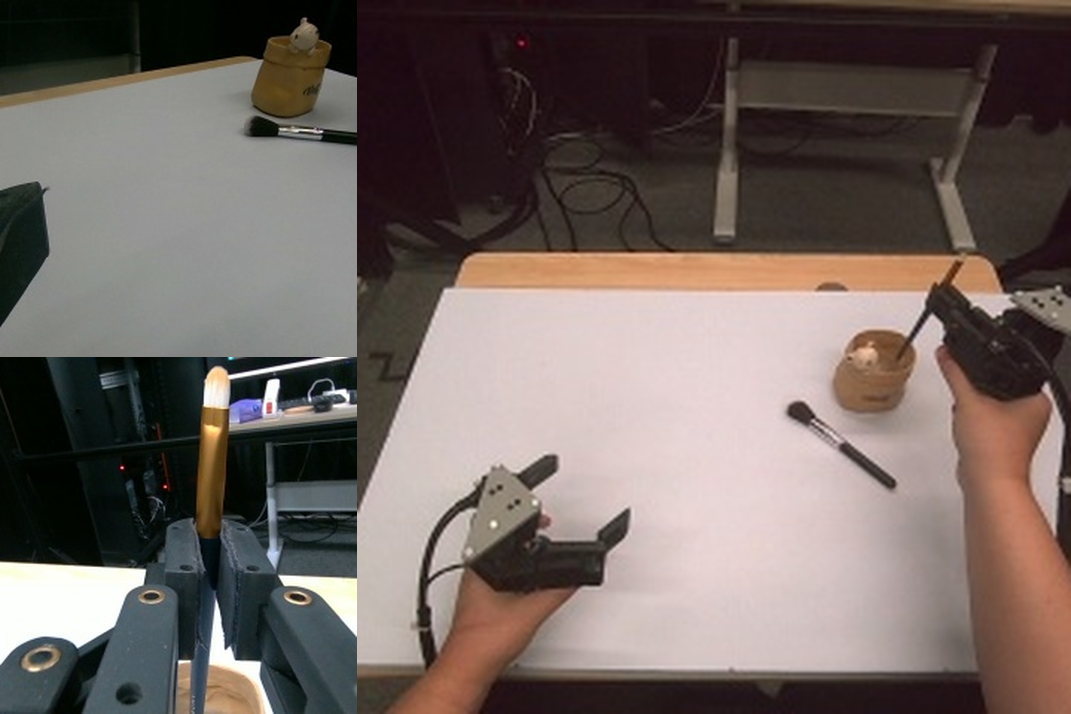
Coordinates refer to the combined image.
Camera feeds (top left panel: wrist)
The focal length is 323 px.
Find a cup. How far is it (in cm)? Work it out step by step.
Location: (290, 77)
Edge pixels: (260, 67), (320, 85)
Size in pixels = √((320 − 260)² + (85 − 67)²) = 63 px
True size ≈ 7.2 cm
Depth = focal length × true size / size in pixels = 323 × 7.2 / 63 = 36.9 cm
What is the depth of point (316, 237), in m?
0.219
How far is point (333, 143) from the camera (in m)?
0.333
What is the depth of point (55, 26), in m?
1.550
